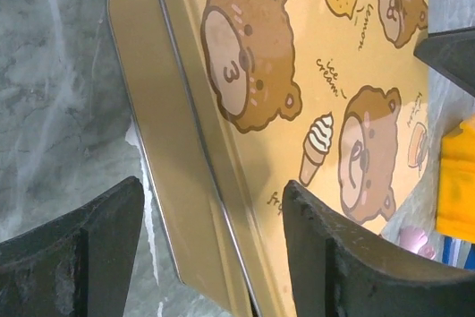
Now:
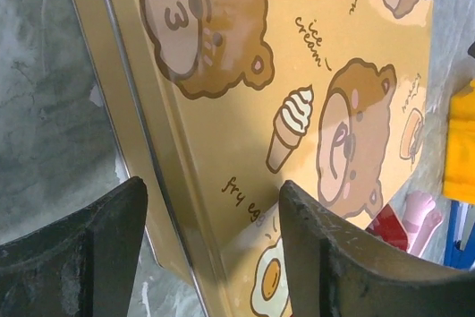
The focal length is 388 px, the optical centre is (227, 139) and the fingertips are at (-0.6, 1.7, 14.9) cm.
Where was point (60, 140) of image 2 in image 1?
[99, 173]
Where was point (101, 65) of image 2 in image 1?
[142, 108]
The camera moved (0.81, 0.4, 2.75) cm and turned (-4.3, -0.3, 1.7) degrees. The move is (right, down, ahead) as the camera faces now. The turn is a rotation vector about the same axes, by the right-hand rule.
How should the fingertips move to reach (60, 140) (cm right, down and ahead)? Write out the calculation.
In image 1: (99, 173)
Lens distortion: small
Corrected for the turn = (99, 173) rotated by (4.3, 0.3, -1.7) degrees = (102, 147)
Shift in x = 102 - 60 = 42 px
Pixels from centre = 102 - 227 = -125 px
Depth = (focal length · move right - pixels from centre · move ahead) / shift = (388 · 0.81 - (-125) · 2.75) / 42 = (314.28 - (-343.75)) / 42 = 658.03 / 42 = 15.7 cm
Right of the camera = (x - centre x) · depth / focal length = (60 - 227) · 15.7 / 388 = -6.8 cm
Down from the camera = (y - centre y) · depth / focal length = (140 - 139) · 15.7 / 388 = 0.0 cm
Offset = (right, down, depth) - fingertips = (-6.8, 0.0, 15.7) - (-0.6, 1.7, 14.9) = (-6.2, -1.7, 0.8) cm
Is that point where the fingertips would close? no
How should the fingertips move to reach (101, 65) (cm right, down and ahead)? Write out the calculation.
In image 1: (142, 108)
Lens distortion: small
Corrected for the turn = (142, 108) rotated by (4.3, 0.3, -1.7) degrees = (142, 81)
Shift in x = 142 - 101 = 41 px
Pixels from centre = 142 - 227 = -85 px
Depth = (focal length · move right - pixels from centre · move ahead) / shift = (388 · 0.81 - (-85) · 2.75) / 41 = (314.28 - (-233.75)) / 41 = 548.03 / 41 = 13.4 cm
Right of the camera = (x - centre x) · depth / focal length = (101 - 227) · 13.4 / 388 = -4.4 cm
Down from the camera = (y - centre y) · depth / focal length = (65 - 139) · 13.4 / 388 = -2.6 cm
Offset = (right, down, depth) - fingertips = (-4.4, -2.6, 13.4) - (-0.6, 1.7, 14.9) = (-3.8, -4.3, -1.5) cm
Is that point where the fingertips would close? no
